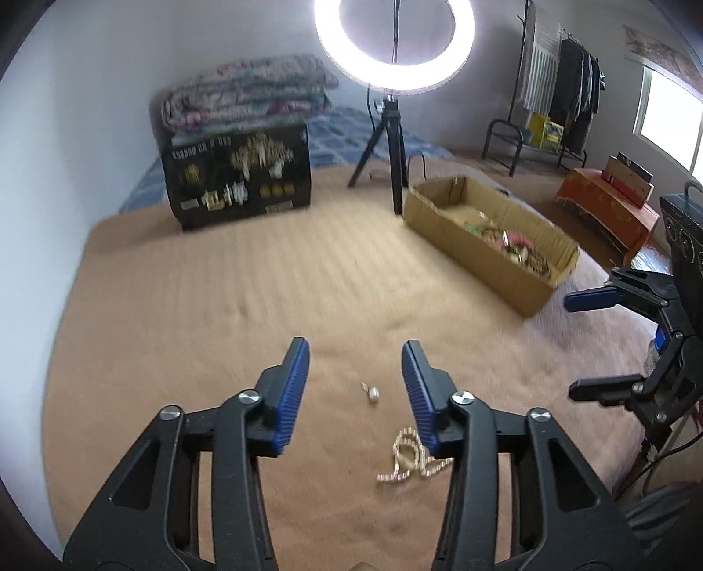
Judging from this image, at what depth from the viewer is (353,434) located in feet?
0.657

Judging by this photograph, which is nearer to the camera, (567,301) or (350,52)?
(567,301)

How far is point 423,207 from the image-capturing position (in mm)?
367

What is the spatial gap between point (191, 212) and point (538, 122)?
2.446m

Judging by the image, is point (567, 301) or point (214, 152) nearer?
point (567, 301)

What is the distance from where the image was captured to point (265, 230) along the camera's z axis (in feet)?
1.303

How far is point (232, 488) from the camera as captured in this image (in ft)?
0.134

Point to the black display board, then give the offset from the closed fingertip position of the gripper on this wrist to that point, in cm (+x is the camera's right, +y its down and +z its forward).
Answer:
(237, 176), offset (-17.8, -19.4, 24.5)

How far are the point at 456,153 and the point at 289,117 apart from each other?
1.430 metres

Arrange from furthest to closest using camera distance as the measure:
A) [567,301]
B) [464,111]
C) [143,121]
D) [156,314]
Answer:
[464,111] → [143,121] → [156,314] → [567,301]

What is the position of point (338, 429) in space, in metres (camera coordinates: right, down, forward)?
(-0.011, 0.127, 0.202)

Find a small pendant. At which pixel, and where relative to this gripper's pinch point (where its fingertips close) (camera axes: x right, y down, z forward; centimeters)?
(372, 394), offset (1.8, 6.8, 9.4)

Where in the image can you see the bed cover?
(220, 308)

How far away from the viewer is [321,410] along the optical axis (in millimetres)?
214

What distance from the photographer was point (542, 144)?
165.9 centimetres

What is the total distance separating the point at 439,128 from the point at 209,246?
203.5 cm

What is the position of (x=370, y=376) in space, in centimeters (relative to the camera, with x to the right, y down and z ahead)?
(1.7, 9.1, 24.1)

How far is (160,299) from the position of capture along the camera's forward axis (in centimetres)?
28.4

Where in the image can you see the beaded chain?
(407, 461)

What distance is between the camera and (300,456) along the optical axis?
183mm

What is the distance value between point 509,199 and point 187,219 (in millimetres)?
548
